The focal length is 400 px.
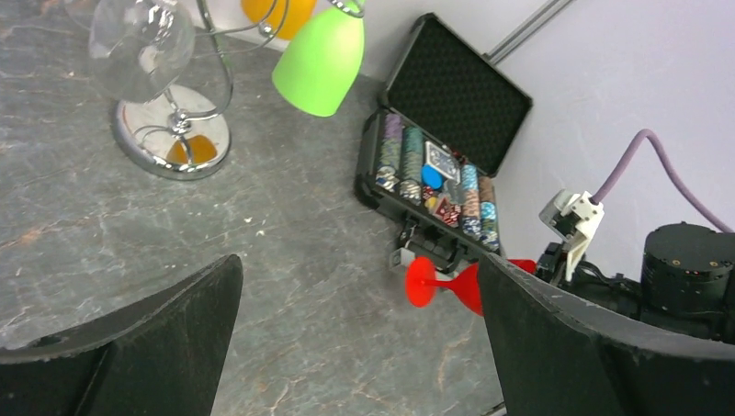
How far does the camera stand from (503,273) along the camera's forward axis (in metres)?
0.122

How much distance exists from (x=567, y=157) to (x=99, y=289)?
85.6 centimetres

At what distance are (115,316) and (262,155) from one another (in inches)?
21.36

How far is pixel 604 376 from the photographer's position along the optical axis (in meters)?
0.072

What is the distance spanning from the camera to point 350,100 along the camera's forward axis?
81.0cm

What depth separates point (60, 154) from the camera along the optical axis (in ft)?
1.441

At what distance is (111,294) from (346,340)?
29.4cm

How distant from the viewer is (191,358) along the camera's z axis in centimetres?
10.3

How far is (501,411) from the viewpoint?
2.171 ft

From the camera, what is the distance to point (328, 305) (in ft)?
1.840

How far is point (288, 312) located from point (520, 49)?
0.815 meters

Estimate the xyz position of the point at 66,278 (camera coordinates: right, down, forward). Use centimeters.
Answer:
(-30.1, 7.1, 39.2)

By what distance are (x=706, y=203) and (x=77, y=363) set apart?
2.842 ft

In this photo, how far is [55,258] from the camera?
39.3 centimetres

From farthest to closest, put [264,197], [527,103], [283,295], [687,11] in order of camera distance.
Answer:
[527,103]
[687,11]
[264,197]
[283,295]

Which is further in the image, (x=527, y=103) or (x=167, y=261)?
(x=527, y=103)

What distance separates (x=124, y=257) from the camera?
0.432 m

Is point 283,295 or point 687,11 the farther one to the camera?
point 687,11

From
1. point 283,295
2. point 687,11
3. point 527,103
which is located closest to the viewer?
point 283,295

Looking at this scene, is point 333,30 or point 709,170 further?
point 709,170

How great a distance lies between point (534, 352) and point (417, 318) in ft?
1.873

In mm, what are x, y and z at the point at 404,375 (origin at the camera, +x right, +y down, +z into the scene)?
(55, 248, 585)

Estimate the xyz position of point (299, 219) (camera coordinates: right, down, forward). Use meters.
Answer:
(-0.102, 0.018, 0.598)
